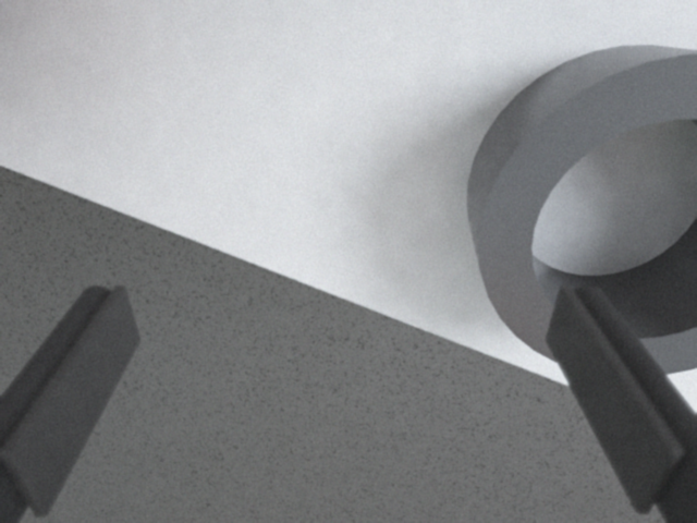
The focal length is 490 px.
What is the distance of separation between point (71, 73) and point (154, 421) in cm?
151.5

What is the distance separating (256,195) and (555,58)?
132 millimetres

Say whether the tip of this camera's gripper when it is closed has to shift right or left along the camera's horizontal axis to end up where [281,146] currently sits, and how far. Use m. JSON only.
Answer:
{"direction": "left", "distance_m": 0.028}

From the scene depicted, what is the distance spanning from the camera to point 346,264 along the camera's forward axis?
229 millimetres

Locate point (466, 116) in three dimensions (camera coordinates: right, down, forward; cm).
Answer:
(4.7, -5.7, 19.3)

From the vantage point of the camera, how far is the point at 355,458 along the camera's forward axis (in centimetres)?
147.9

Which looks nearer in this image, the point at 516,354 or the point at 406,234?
the point at 406,234

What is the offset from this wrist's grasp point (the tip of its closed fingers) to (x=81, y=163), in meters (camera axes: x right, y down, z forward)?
(-0.121, -0.054, 0.131)

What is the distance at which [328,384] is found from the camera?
4.477ft

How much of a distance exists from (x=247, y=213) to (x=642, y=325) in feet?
0.55

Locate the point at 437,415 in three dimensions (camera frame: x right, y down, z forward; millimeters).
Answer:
(247, 429, 1364)

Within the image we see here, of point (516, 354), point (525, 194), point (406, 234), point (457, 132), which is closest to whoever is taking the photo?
point (525, 194)

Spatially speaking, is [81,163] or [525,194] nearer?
[525,194]

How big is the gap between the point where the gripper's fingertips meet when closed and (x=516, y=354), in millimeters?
172

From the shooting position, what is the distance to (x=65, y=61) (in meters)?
0.20

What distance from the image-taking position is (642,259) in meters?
0.21

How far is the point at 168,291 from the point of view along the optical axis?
1295mm

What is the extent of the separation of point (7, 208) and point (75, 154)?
1268 mm

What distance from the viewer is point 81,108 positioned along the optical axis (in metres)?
0.21

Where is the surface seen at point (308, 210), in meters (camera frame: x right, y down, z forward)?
(-0.018, -0.023, 0.220)

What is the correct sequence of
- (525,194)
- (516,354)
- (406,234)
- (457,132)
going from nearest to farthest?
(525,194) → (457,132) → (406,234) → (516,354)

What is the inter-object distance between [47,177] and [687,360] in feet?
0.91

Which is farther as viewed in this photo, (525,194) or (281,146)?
(281,146)

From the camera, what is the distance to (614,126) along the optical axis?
5.65 inches

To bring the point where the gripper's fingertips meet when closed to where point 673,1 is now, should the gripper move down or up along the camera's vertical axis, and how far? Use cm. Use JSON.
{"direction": "up", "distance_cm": 9.9}

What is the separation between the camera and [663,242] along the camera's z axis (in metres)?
0.21

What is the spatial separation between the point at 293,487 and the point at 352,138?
1.58 meters
